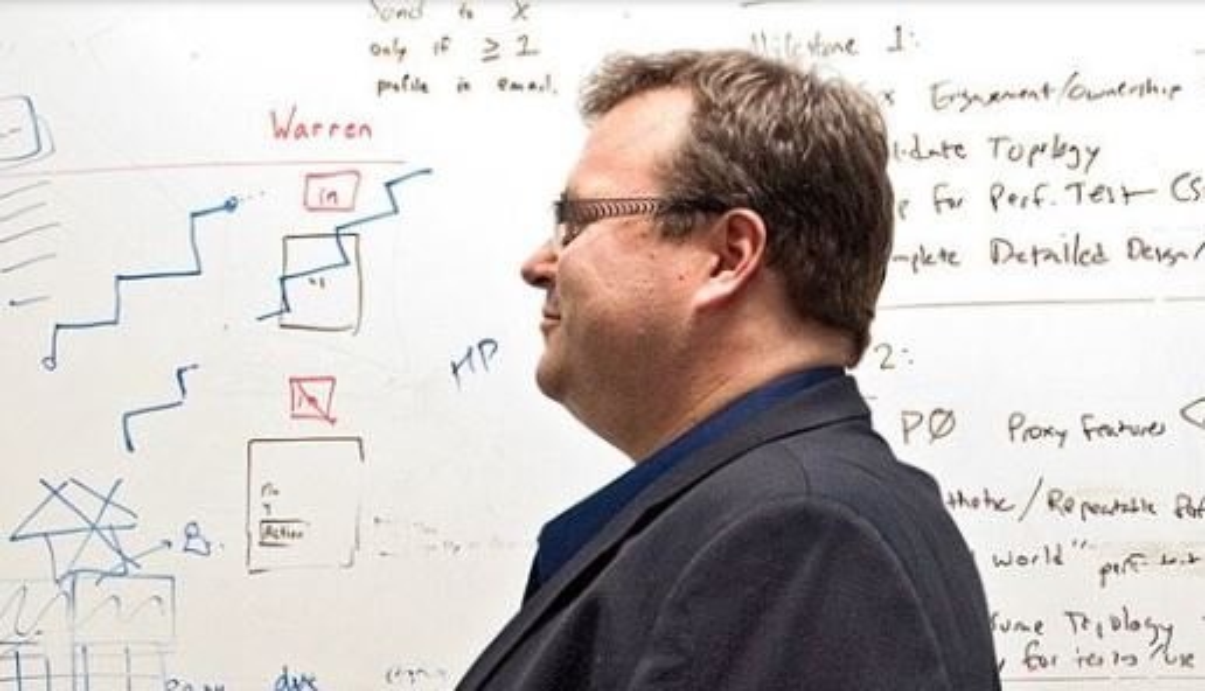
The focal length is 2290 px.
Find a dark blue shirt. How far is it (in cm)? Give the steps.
Pixel: (650, 470)
Opposite edges: (524, 594), (839, 367)
Size in pixels = √((839 - 524)² + (594 - 367)²) = 388 px
Actual size ≈ 23.3 cm
Distance from the camera = focal length · actual size / size in pixels = 2290 · 23.3 / 388 = 137.5 cm
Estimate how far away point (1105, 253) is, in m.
1.806
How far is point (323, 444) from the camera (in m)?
1.838
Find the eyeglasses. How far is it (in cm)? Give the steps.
Pixel: (617, 206)
Opposite edges: (554, 218), (718, 199)
Size in pixels = √((718 - 554)² + (218 - 199)²) = 165 px
Actual size ≈ 10.3 cm
Distance from the camera = focal length · actual size / size in pixels = 2290 · 10.3 / 165 = 143.0 cm
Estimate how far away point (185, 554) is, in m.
1.831
